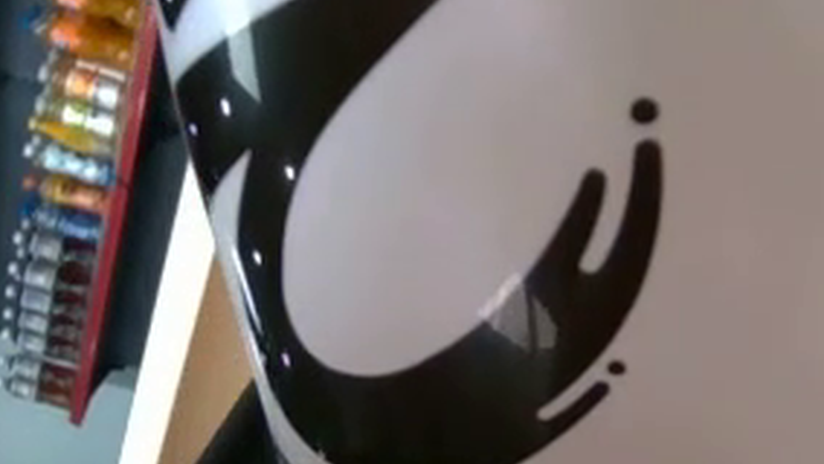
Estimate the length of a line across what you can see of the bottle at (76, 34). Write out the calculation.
Actual size ≈ 22.5 cm
Edge pixels: (28, 21), (131, 49)
Size in pixels = √((131 - 28)² + (49 - 21)²) = 107 px
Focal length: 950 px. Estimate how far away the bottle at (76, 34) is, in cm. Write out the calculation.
Depth = focal length × actual size / size in pixels = 950 × 22.5 / 107 = 199.8 cm
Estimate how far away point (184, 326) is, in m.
0.431
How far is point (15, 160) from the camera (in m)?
2.123
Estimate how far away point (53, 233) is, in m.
2.133
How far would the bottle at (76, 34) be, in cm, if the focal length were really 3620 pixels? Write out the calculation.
Depth = focal length × actual size / size in pixels = 3620 × 22.5 / 107 = 761.2 cm
